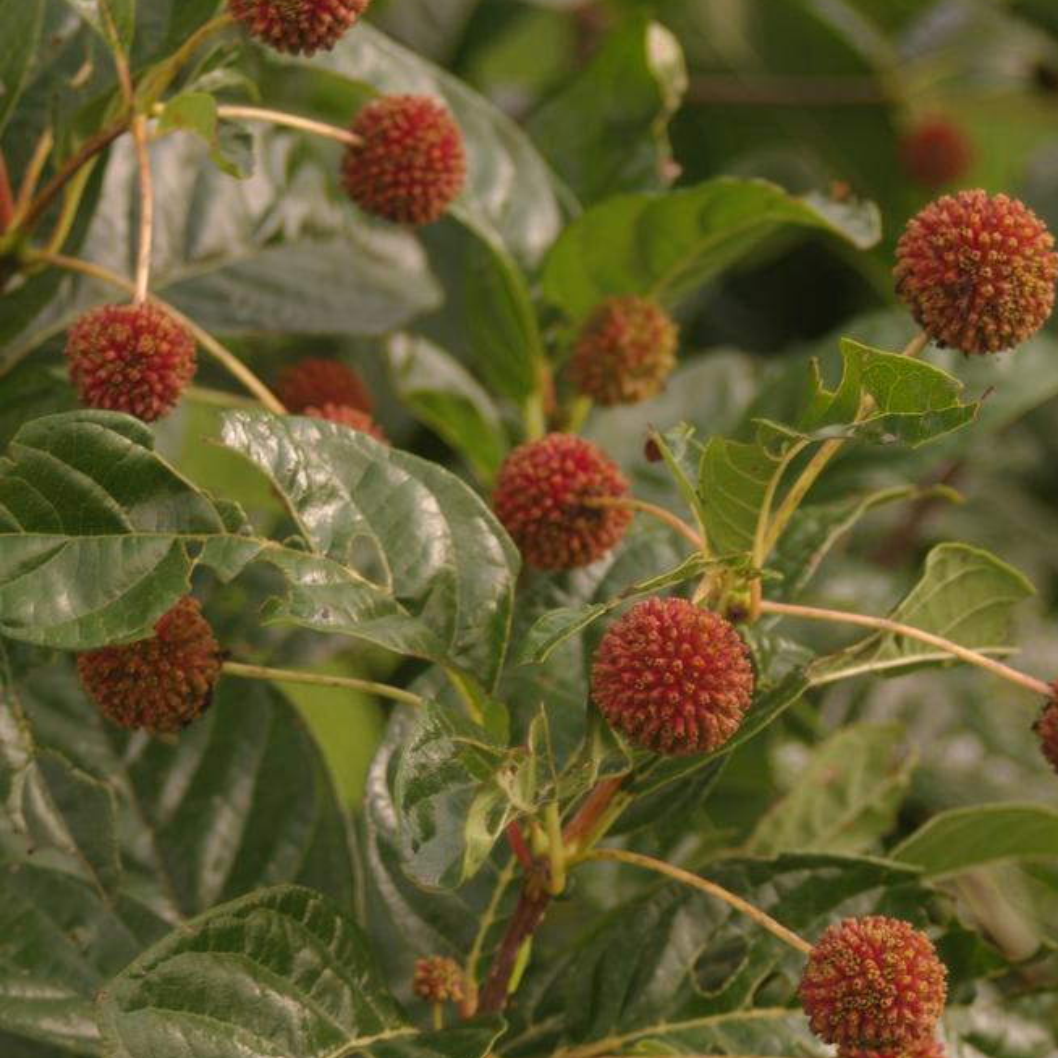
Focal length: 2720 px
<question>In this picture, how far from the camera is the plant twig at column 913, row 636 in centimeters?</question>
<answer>34.7 cm</answer>
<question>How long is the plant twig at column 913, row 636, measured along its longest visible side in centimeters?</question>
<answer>3.8 cm</answer>
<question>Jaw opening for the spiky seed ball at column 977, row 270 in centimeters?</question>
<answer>2.0 cm</answer>
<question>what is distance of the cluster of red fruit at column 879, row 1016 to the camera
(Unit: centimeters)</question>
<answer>33.2 cm</answer>
